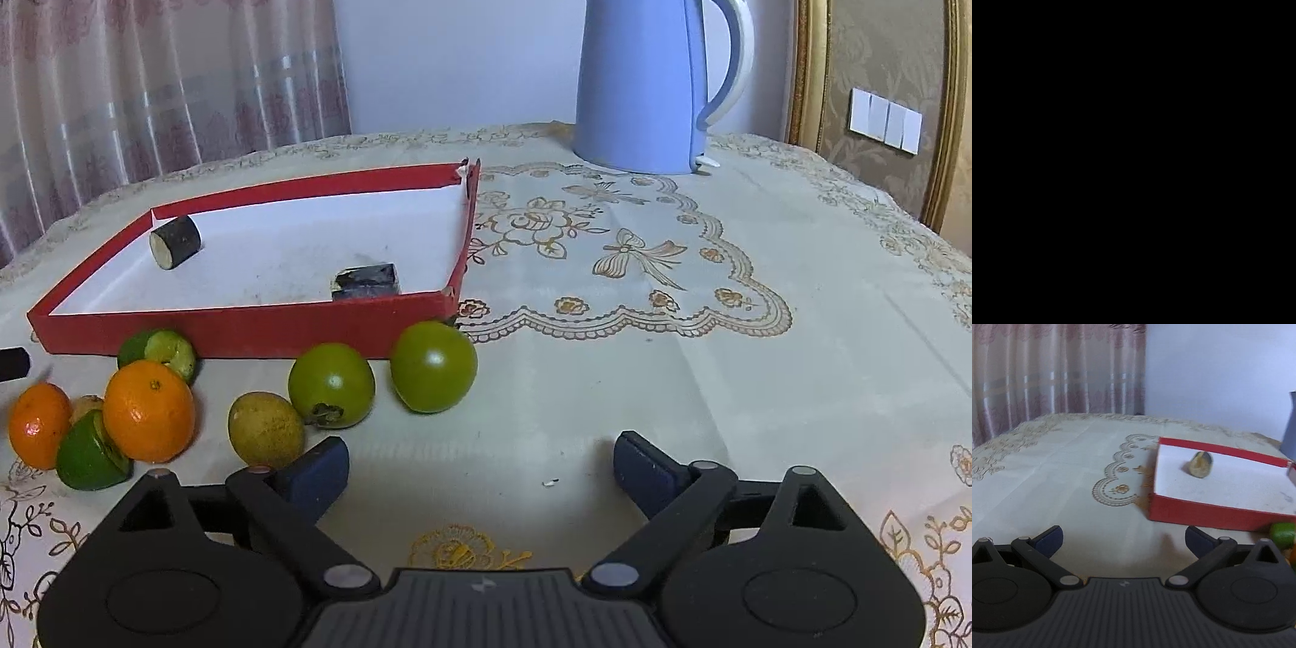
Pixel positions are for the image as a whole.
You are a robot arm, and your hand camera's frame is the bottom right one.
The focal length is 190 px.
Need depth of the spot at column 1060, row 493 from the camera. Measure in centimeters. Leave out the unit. 23.2
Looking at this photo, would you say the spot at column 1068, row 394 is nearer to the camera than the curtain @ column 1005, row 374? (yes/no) no
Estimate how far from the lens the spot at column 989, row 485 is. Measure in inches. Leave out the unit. 9.1
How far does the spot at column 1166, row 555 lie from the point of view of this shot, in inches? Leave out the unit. 6.4
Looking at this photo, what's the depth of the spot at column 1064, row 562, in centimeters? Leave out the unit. 14.6
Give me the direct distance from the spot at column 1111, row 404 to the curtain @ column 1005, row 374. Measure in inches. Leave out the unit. 27.8
